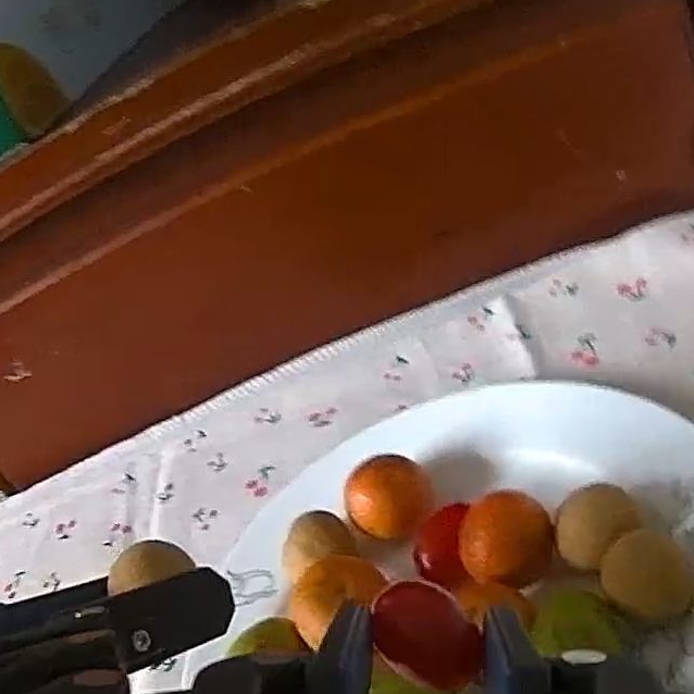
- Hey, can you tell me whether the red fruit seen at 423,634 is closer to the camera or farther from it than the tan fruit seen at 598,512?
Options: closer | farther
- closer
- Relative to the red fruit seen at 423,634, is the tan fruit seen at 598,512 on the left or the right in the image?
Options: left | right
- right
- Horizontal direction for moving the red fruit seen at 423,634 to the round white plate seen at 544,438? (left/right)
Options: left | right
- right
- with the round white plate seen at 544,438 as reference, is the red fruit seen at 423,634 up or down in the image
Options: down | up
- down
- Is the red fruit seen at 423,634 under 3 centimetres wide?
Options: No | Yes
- Yes
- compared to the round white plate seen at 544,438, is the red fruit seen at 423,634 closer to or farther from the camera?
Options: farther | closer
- closer
